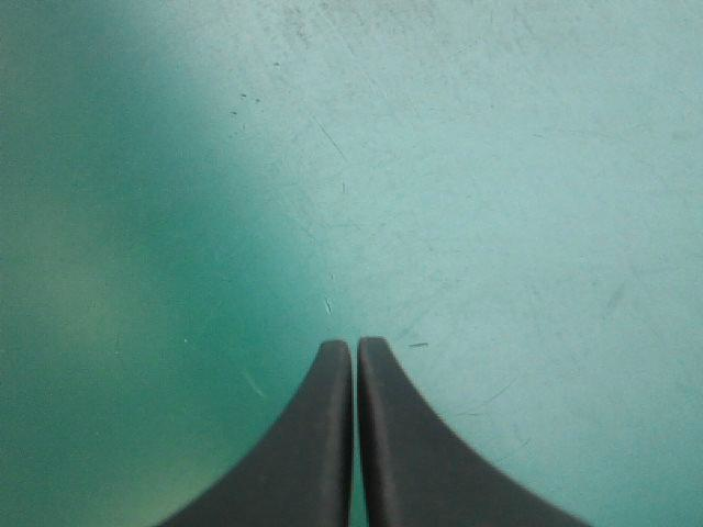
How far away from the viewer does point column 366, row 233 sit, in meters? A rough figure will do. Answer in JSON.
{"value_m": 0.30}
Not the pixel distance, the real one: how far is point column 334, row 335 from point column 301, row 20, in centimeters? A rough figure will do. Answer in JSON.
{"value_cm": 21}
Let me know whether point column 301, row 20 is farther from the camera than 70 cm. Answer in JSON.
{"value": false}
